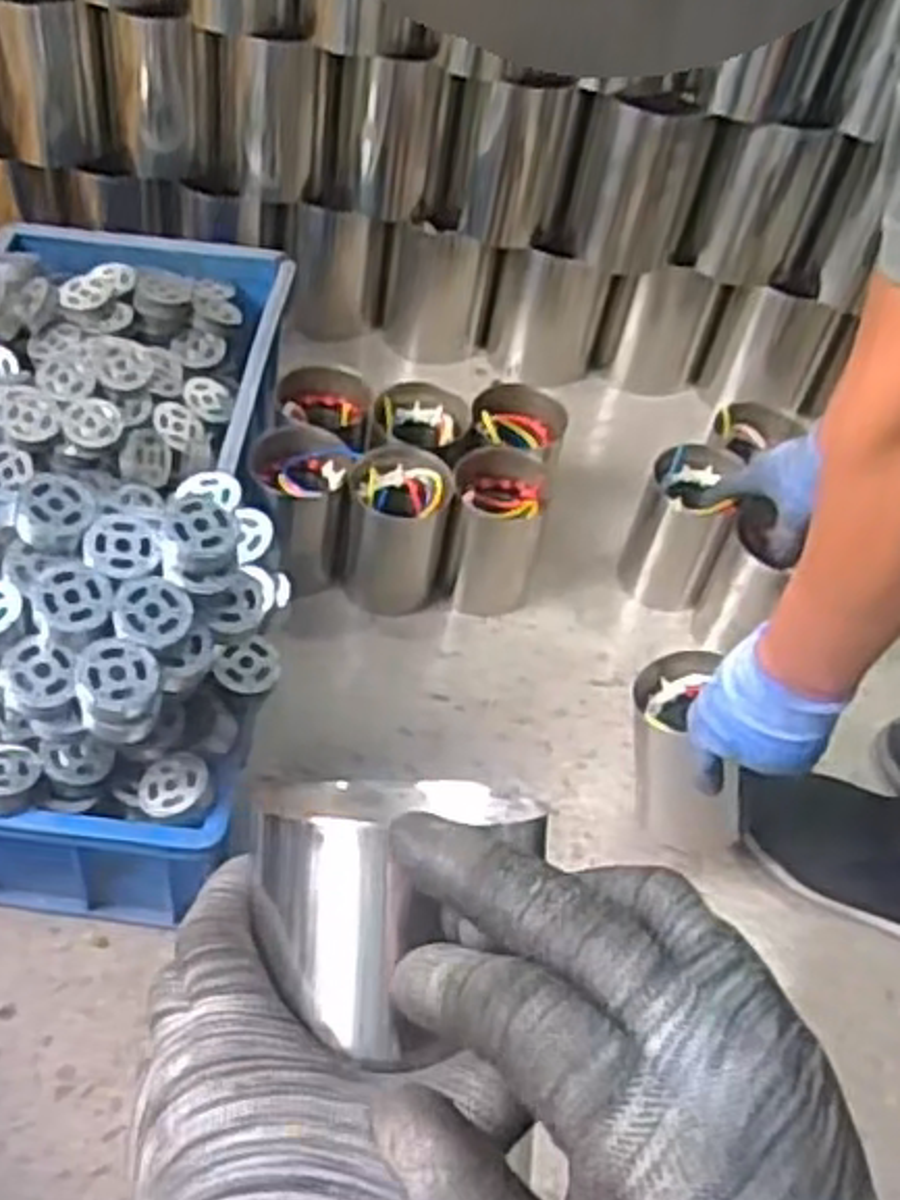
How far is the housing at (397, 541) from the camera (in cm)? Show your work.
Edges: (410, 449), (381, 616)
Physical size ≈ 15.8 cm
Size in the image = sqrt((410 - 381)^2 + (616 - 449)^2) = 169 px
Focal length ≈ 1220 px
Depth = focal length * physical size / size in the image = 1220 * 15.8 / 169 = 114.1 cm
